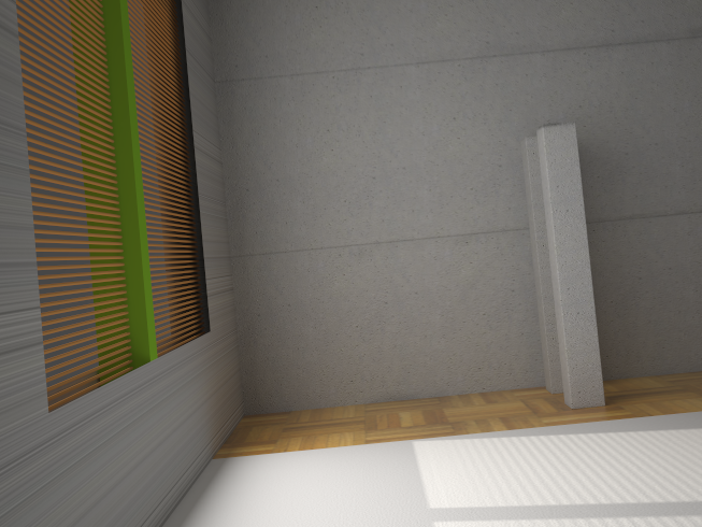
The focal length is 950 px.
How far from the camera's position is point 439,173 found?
656 cm

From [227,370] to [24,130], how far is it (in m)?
3.48

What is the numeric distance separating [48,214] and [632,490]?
2.43m

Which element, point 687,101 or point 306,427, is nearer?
point 306,427

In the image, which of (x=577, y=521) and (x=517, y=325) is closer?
(x=577, y=521)

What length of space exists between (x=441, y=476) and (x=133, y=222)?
176cm

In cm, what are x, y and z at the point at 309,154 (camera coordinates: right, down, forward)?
(-29, -76, 657)

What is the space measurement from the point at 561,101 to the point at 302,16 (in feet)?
6.24

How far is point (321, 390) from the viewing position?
259 inches

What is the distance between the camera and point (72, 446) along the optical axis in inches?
114

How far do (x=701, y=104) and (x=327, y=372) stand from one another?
320 cm

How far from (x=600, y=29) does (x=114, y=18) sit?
3801 mm

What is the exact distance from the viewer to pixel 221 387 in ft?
18.9

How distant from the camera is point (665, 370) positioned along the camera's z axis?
21.5 feet

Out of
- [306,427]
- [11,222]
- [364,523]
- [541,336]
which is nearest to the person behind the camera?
[11,222]

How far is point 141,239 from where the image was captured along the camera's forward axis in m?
4.00

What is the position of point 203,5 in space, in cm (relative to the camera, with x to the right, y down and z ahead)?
(-100, -174, 636)

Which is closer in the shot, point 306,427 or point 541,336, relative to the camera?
point 306,427

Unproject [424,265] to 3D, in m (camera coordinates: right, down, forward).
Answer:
(0.51, 0.01, 6.57)

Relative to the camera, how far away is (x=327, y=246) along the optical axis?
21.6 feet

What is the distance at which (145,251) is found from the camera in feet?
13.3

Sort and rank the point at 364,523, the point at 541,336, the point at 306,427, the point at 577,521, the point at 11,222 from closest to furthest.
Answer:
the point at 11,222
the point at 577,521
the point at 364,523
the point at 306,427
the point at 541,336

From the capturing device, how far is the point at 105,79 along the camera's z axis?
12.9 ft
